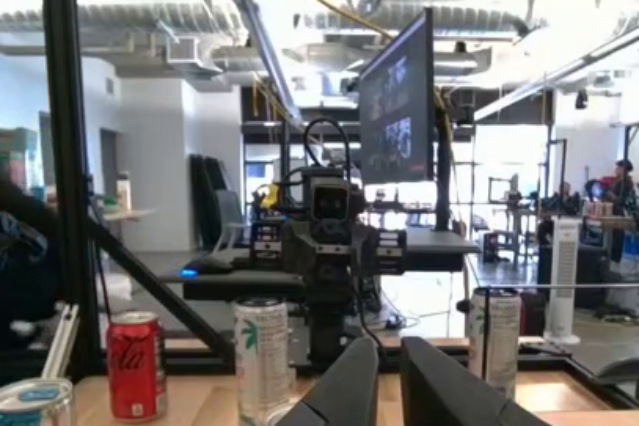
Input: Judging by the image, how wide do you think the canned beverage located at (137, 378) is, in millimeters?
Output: 59 millimeters
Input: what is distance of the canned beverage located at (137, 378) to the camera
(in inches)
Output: 23.0 inches
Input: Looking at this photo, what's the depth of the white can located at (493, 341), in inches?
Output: 20.9 inches
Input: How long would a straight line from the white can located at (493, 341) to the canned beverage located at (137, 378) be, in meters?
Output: 0.400 meters
